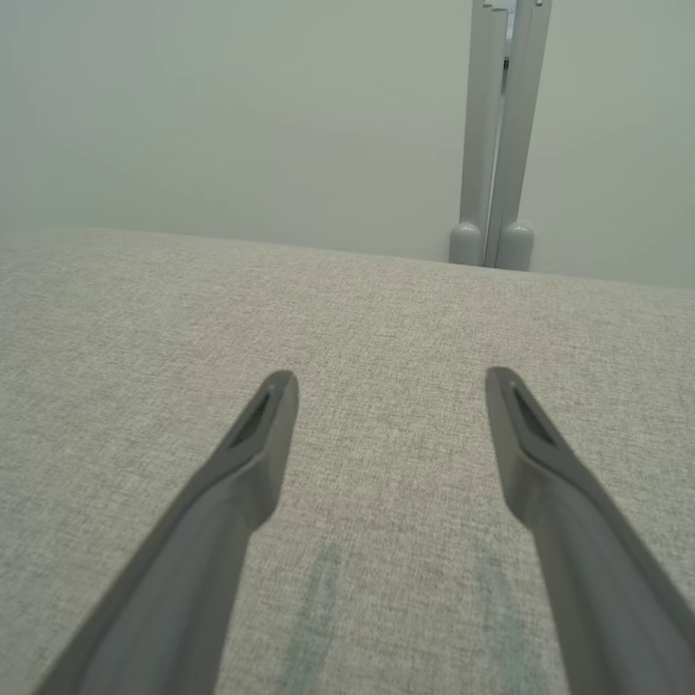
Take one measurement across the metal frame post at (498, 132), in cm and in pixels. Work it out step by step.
Real size ≈ 7.1 cm
Edges: (464, 129), (531, 135)
Size in pixels = √((531 − 464)² + (135 − 129)²) = 67 px
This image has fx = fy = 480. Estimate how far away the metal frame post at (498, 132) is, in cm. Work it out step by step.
Depth = focal length × real size / size in pixels = 480 × 7.1 / 67 = 50.9 cm
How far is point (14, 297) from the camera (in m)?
0.27
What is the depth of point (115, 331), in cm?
23.6
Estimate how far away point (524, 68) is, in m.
0.46
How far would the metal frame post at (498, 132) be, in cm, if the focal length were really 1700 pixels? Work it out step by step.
Depth = focal length × real size / size in pixels = 1700 × 7.1 / 67 = 180.1 cm
